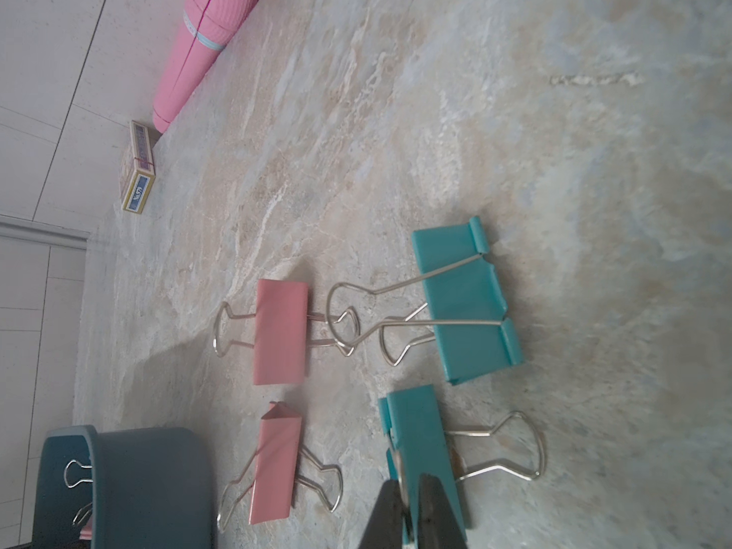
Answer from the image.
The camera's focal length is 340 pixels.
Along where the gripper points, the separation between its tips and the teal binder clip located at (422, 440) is 0.9 inches.
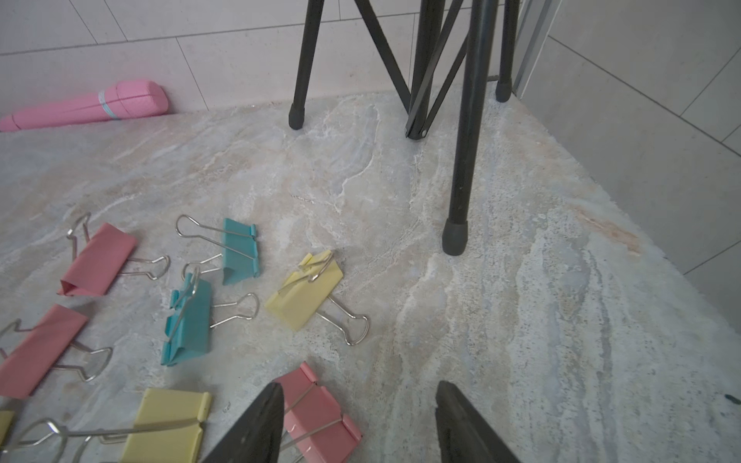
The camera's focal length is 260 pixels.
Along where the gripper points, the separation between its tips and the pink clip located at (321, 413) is 1.0 inches.
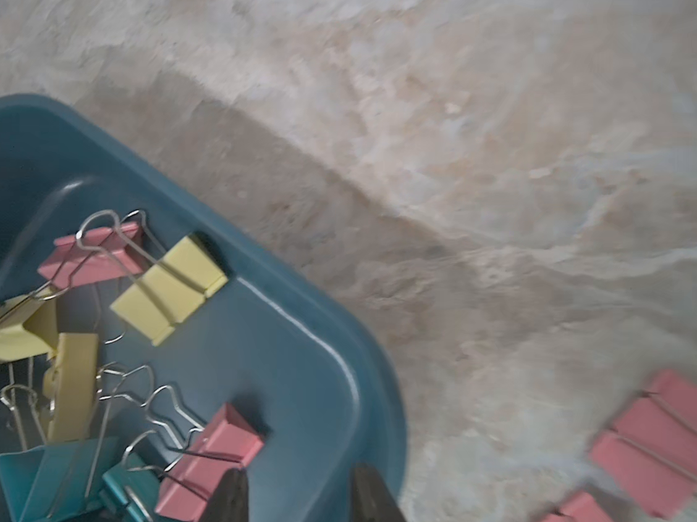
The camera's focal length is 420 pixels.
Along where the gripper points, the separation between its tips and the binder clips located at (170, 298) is 4.6 inches.
